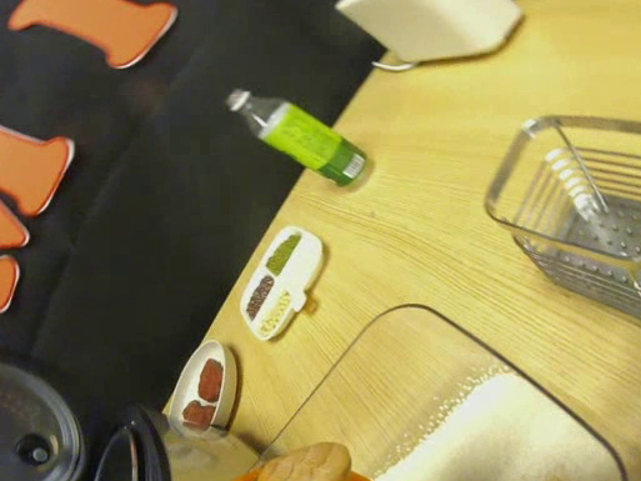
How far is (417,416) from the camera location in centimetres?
26.7

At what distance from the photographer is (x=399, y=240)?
40.9 cm

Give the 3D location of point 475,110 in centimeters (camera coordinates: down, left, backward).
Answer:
(-17.0, -17.4, -40.5)

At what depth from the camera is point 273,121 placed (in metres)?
0.45

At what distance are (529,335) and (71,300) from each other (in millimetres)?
727

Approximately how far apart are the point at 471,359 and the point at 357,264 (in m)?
0.21

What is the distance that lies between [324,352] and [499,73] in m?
0.42

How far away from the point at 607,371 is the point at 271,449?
13.99 inches

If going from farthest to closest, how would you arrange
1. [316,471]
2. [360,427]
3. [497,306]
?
[360,427], [497,306], [316,471]

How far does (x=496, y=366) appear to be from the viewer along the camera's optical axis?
0.778 ft

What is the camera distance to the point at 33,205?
1.851 feet

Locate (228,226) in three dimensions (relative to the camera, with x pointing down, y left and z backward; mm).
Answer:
(-32, 172, -736)

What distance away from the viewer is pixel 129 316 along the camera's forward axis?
2.272ft

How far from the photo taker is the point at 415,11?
397 millimetres

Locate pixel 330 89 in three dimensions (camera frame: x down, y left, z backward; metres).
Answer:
(-0.340, -0.023, -0.736)

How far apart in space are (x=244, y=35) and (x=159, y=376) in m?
0.80

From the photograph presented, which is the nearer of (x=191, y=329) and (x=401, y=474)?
(x=401, y=474)

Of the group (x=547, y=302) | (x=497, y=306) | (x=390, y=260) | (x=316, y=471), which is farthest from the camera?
(x=390, y=260)

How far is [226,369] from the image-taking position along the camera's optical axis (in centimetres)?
52.5

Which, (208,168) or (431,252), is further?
(208,168)

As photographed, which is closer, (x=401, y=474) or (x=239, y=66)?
(x=401, y=474)

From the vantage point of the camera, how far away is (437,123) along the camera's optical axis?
0.46m

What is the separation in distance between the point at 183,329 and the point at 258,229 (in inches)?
10.76
